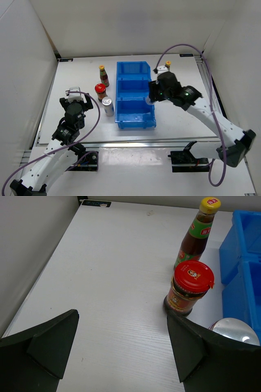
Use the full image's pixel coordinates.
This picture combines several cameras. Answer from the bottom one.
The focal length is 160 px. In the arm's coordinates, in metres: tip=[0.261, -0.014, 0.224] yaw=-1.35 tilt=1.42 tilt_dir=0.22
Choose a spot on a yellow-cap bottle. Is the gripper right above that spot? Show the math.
Yellow-cap bottle: pixel (197, 233)
Spot straight below the gripper: (125, 356)
Offset right in the picture: about 0.143 m
Offset up in the picture: about 0.206 m
Picture right, in the arm's axes = (cos(yaw), sin(yaw)) = (cos(-1.35), sin(-1.35)) = (0.219, -0.976)
Picture up, in the arm's axes = (-sin(yaw), cos(yaw)) = (0.976, 0.219)
Move = offset right * picture right + offset up * picture up = 0.143 * (0.219, -0.976) + 0.206 * (0.976, 0.219) = (0.232, -0.094) m
New position = tip + move = (0.261, -0.014) + (0.232, -0.094) = (0.493, -0.108) m
Length of the move = sqrt(0.232^2 + (-0.094)^2) = 0.250 m
Lined up (within 0.02 m)? 0.250 >= 0.02, so no
